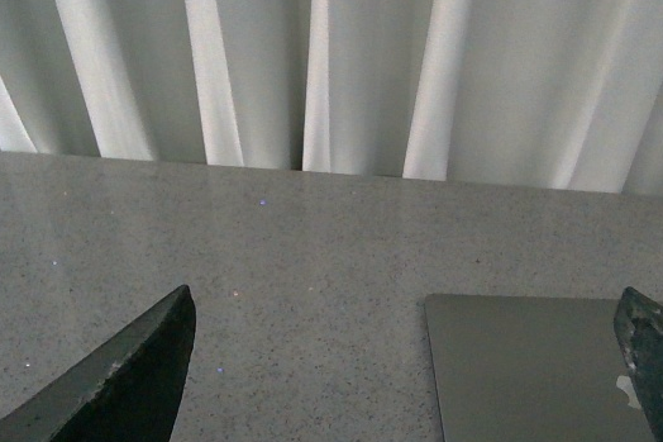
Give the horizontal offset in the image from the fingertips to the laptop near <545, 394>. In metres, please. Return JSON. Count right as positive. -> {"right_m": 0.136}
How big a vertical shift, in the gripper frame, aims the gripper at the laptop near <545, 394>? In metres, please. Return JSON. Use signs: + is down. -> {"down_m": 0.248}
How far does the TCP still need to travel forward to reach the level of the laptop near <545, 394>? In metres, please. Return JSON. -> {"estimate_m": 0.176}
